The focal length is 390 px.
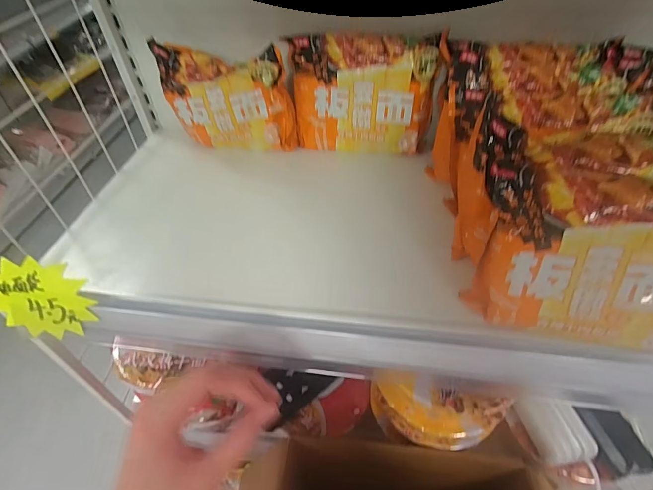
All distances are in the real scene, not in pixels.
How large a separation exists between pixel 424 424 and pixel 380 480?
0.359 metres

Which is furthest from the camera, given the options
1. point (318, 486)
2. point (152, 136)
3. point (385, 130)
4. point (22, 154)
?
point (318, 486)

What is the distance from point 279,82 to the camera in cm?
44.4

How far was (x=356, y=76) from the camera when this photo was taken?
1.440 feet

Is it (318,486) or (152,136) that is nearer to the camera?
(152,136)

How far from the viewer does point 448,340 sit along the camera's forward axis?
0.363 m

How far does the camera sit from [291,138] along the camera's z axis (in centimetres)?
50.4

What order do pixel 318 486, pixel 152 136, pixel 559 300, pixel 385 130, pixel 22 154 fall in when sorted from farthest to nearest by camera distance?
pixel 318 486
pixel 152 136
pixel 385 130
pixel 22 154
pixel 559 300

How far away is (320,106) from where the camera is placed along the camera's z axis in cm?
46.6

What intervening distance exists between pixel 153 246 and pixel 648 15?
0.664 m

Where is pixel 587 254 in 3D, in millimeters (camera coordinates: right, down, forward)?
(177, 6, 263)

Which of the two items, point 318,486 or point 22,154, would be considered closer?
point 22,154

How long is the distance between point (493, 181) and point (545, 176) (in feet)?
0.108

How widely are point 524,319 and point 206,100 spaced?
412 millimetres

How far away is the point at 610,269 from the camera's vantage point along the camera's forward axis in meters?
0.266

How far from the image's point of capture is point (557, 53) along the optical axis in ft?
1.313

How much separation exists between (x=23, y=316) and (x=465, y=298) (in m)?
0.400

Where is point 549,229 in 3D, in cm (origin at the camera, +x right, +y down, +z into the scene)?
(15.2, -1.0, 26.3)

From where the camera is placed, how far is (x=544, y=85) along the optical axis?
0.371 meters

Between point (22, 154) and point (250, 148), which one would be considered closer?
point (22, 154)

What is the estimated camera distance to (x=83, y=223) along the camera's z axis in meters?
0.433

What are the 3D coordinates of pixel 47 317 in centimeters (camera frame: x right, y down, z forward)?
(-25.7, 6.7, 35.7)

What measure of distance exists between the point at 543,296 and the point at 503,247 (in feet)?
0.159
